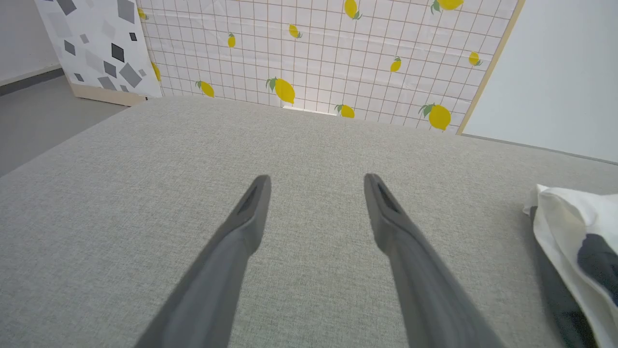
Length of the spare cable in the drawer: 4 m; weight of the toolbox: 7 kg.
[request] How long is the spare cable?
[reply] 4 m
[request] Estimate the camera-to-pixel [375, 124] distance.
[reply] Pixel [375, 124] has a depth from the camera of 401 mm.
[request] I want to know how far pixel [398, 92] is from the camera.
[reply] The camera sees pixel [398, 92] at a depth of 822 mm.
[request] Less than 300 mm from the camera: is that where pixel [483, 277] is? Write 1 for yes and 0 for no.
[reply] 1
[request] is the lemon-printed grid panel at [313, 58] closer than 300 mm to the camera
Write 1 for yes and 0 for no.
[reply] 0
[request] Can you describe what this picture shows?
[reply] Two dark gripper fingers reach over a bare grey surface, with patterned and plain panels standing along the back and a white and black fabric-like item at the right edge.
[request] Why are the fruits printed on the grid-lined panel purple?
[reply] They aren't purple; the printed fruits are yellow.
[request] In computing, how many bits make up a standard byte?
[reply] Eight bits
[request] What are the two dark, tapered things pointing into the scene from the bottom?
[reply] They look like the fingers of the gripper.
